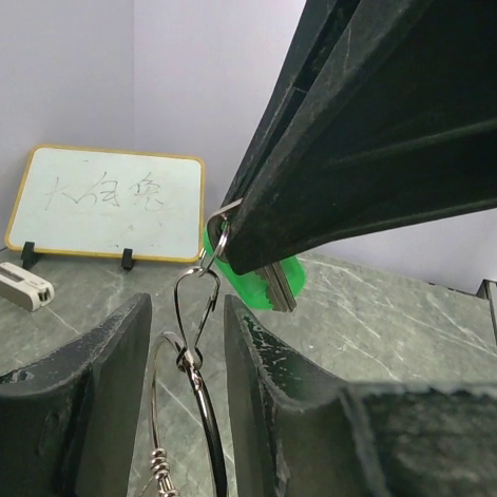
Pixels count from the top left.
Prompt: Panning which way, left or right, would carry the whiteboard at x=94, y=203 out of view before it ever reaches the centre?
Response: right

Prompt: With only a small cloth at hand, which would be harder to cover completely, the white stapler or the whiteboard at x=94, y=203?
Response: the whiteboard

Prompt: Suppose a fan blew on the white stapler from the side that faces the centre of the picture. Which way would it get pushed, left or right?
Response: left

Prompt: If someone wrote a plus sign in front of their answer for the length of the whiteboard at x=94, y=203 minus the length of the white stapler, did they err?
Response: no

